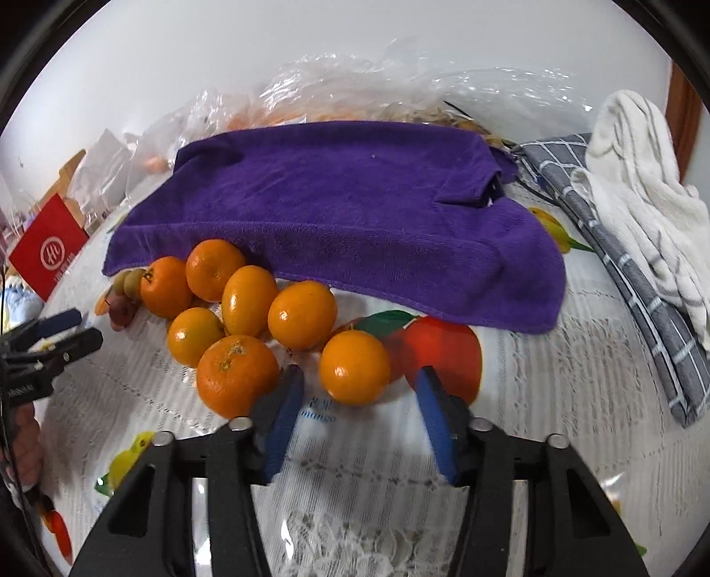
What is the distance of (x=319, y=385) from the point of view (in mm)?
128

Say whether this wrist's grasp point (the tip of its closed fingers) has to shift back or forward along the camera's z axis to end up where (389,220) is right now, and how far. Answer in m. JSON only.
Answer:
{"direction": "forward", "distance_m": 0.063}

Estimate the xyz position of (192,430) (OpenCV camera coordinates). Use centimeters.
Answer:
(-8.9, 6.8, 11.2)

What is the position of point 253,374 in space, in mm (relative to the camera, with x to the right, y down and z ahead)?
(-45, 30, 105)

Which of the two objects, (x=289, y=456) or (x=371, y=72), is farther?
(x=371, y=72)

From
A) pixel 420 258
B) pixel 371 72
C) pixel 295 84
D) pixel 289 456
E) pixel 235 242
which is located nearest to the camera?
pixel 289 456

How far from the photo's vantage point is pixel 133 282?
0.15m

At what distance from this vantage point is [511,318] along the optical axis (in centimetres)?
13.3

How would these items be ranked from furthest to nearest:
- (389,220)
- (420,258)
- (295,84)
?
1. (295,84)
2. (389,220)
3. (420,258)

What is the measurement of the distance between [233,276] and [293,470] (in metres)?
0.10

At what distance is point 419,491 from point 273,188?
0.26 meters

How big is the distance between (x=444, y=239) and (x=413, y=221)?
0.07m

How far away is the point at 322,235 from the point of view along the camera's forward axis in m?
0.14

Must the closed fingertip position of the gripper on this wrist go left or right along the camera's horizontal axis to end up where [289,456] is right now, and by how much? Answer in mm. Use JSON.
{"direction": "left", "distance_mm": 33}

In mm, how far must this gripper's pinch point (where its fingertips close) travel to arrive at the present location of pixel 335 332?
29

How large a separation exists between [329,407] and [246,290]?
0.07 m

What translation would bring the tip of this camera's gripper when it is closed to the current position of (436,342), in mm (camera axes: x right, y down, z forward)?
(38, -16, 8)

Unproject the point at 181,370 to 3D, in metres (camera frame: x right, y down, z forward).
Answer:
(-0.108, 0.041, 0.134)

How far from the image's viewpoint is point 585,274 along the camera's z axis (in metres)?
0.16

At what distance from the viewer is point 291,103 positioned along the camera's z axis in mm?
291

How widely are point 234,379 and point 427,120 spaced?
0.33 metres

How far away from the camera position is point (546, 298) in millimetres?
127

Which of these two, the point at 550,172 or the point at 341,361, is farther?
the point at 550,172

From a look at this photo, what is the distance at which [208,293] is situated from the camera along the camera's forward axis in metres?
0.15

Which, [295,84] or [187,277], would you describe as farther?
[295,84]

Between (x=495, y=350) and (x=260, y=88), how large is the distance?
18.88 inches

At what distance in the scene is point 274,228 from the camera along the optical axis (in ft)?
0.48
